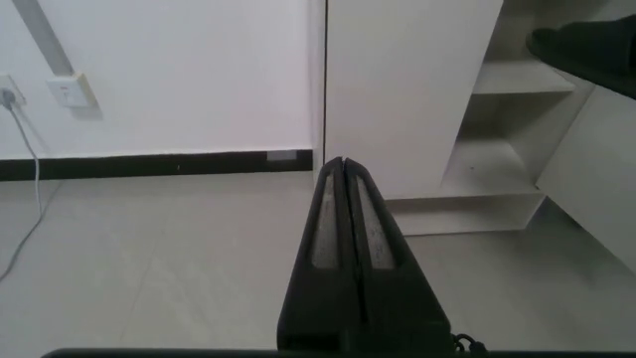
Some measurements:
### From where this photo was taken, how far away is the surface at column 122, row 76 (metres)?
Around 0.618 metres

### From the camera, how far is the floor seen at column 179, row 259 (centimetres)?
Around 61.4 centimetres

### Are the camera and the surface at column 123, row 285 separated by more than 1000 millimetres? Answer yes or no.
No

